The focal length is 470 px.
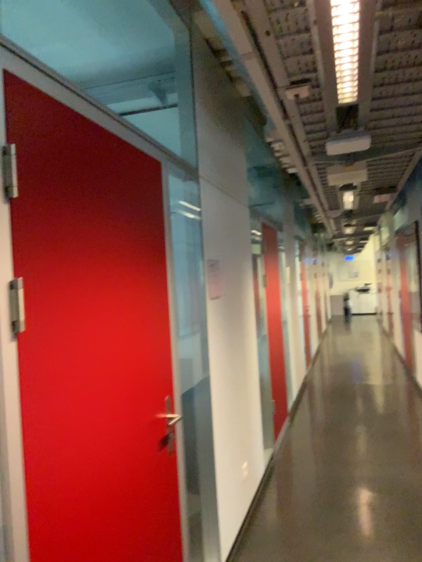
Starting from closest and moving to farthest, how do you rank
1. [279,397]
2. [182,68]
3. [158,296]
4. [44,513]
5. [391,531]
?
[44,513] < [158,296] < [182,68] < [391,531] < [279,397]

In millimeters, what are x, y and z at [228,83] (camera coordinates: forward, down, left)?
(3182, -1301, -126)

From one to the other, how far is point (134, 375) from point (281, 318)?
10.7ft

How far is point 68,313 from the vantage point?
4.13 ft

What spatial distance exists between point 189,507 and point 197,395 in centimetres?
55

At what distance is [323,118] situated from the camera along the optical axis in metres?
2.21

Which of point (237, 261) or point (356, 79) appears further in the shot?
point (237, 261)

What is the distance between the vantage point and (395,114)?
7.18ft

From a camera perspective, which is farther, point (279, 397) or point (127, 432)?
point (279, 397)

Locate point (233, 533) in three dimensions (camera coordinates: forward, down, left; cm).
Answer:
(281, 155, -14)

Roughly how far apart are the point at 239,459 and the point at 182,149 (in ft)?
6.41

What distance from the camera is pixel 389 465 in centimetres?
379

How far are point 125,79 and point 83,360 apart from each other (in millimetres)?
2404

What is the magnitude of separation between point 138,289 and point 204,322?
820mm

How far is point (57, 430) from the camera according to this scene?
3.89 ft

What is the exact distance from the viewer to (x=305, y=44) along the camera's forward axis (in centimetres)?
150

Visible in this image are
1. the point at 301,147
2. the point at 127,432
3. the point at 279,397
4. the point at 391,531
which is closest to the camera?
the point at 127,432

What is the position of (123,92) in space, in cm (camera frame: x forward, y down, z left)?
(325, -127, 60)

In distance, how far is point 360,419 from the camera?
4.91m

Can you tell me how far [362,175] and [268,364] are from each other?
194cm

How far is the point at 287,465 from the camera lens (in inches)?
154

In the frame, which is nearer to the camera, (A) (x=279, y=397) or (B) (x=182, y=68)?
(B) (x=182, y=68)

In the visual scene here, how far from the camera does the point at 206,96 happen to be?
2.72 metres
